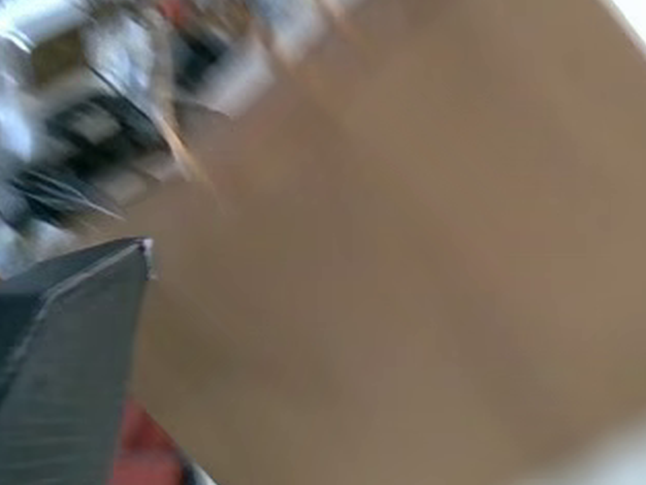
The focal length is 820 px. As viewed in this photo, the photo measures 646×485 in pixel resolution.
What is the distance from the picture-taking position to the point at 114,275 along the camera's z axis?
92 mm

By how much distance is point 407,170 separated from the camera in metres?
0.201

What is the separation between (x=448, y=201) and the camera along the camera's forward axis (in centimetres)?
20.3

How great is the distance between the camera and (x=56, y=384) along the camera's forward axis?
0.074m

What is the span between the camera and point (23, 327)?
71mm

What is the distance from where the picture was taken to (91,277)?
84 millimetres

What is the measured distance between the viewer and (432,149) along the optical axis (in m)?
0.197
